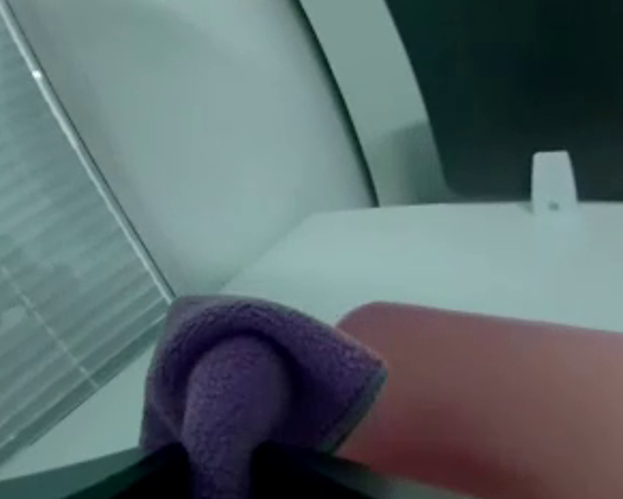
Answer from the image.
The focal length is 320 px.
<question>does the camera sit more than 0.2 metres from pixel (99, 65)
[A] No
[B] Yes</question>
<answer>B</answer>
<question>How far away from the viewer does pixel (480, 465) sit?
[A] 0.227 metres
[B] 0.129 metres</question>
<answer>B</answer>
<question>Checking: how far is pixel (493, 279) from my camera right now?
[A] 0.534 metres
[B] 0.363 metres
[C] 0.247 metres</question>
<answer>C</answer>
<question>depth from camera for pixel (446, 106)
[A] 0.315 metres
[B] 0.195 metres
[C] 0.508 metres
[D] 0.121 metres</question>
<answer>A</answer>
<question>If I'm looking through this camera, how far away is pixel (73, 260)?
[A] 0.151 metres
[B] 0.662 metres
[C] 0.316 metres</question>
<answer>C</answer>
<question>What is the direct line distance between pixel (285, 13) and pixel (446, 106)?
[A] 0.653 metres
[B] 0.230 metres
[C] 0.137 metres
[D] 0.388 metres</question>
<answer>D</answer>
